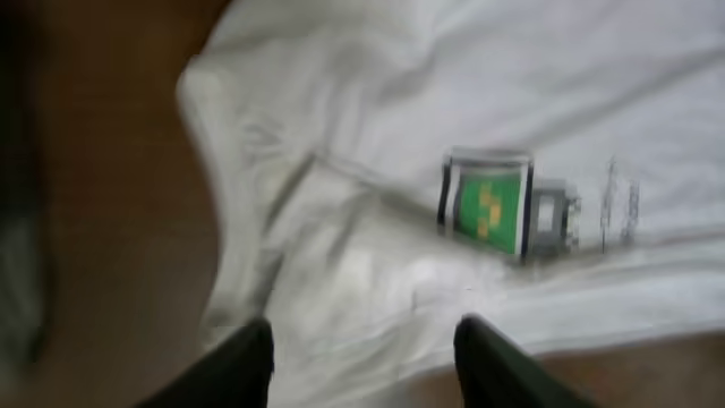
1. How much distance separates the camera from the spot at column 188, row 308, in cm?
24.7 cm
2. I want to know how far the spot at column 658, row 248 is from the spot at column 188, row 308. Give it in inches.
16.2 in
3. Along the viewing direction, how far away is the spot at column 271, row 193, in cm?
25.1 cm
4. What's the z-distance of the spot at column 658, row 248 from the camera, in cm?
34.5 cm
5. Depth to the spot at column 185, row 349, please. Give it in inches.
9.8 in
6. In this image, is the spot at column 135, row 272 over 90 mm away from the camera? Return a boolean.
True
